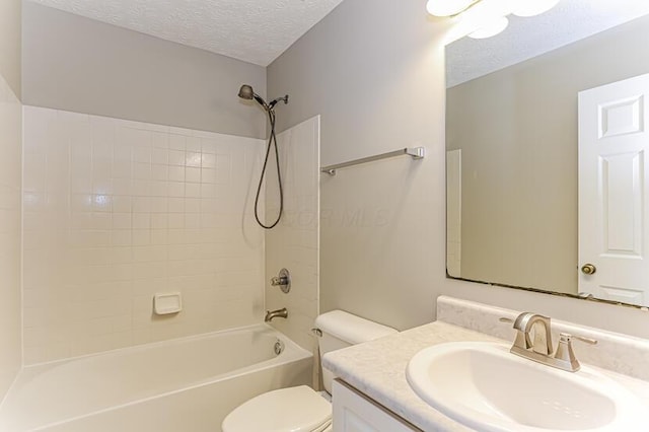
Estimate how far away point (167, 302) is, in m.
2.10
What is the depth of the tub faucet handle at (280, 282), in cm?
218.4
